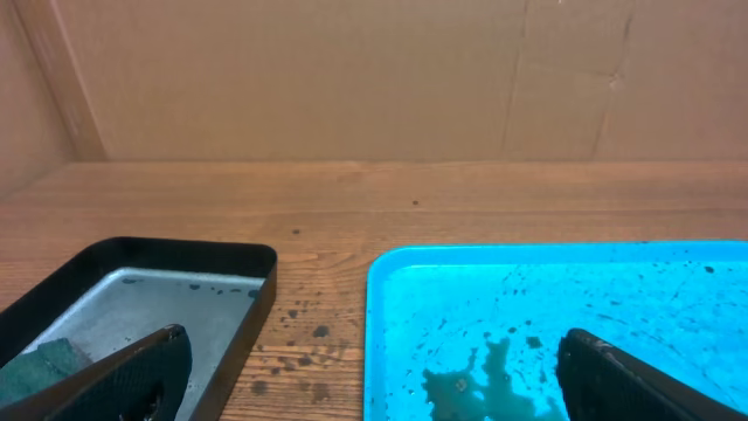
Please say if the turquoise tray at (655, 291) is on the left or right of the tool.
Looks like right.
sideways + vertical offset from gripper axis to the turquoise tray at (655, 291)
The gripper should go 9.9 in right and 5.5 in down.
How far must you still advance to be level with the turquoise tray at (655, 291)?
7.9 in or so.
